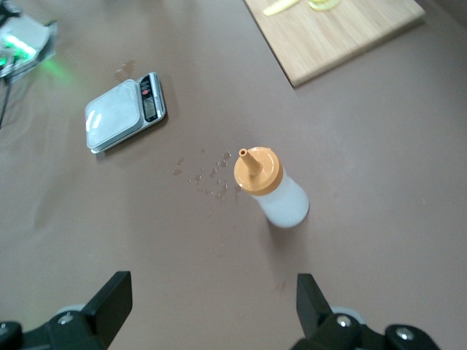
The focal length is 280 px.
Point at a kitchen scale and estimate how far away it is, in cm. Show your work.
Position in the image: (124, 113)
Edges: (85, 131), (162, 90)
Apparent size = sqrt((162 - 85)^2 + (131 - 90)^2) = 87 px
True size: about 20.3 cm
Depth = focal length * true size / apparent size = 280 * 20.3 / 87 = 65.3 cm
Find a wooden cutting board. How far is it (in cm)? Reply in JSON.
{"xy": [343, 36], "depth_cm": 50.8}
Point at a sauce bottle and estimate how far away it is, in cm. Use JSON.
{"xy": [271, 191], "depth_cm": 31.4}
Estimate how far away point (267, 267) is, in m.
0.43
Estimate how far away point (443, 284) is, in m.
0.34
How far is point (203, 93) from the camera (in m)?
0.61
